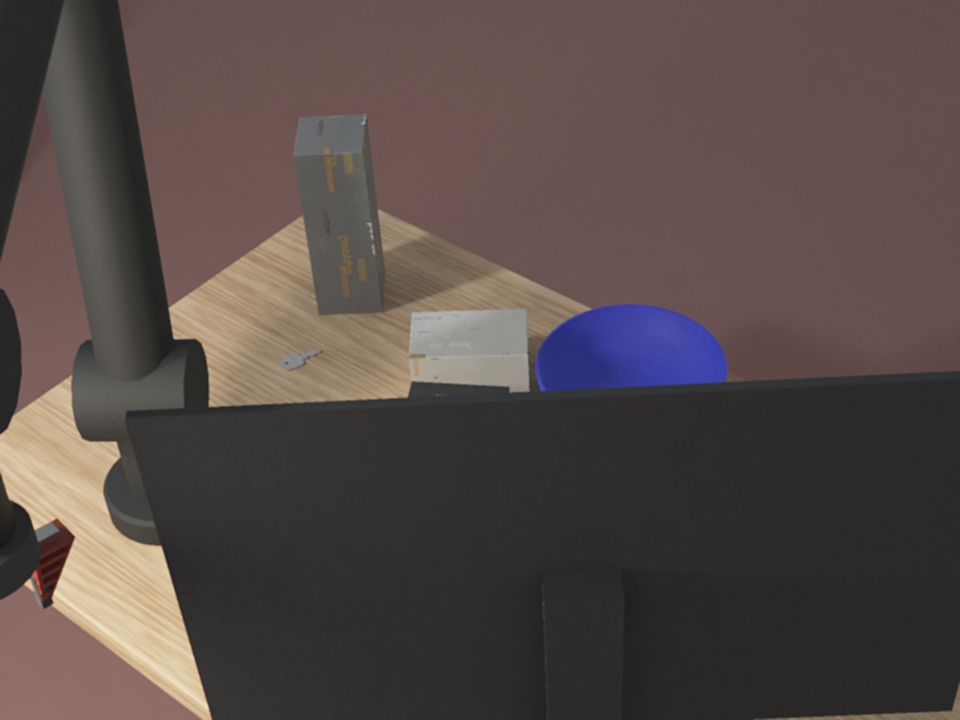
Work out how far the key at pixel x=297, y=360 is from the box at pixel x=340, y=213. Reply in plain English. That's roughly 0.17 m.
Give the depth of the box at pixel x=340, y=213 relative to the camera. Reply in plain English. The camera is 1.61 m from the box at pixel x=340, y=213.
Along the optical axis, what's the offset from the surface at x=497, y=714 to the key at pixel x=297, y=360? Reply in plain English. By about 0.49 m.
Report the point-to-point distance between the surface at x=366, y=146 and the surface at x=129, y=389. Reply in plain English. I'd say 0.40 m.
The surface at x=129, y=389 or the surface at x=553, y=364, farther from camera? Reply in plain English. Looks like the surface at x=553, y=364.
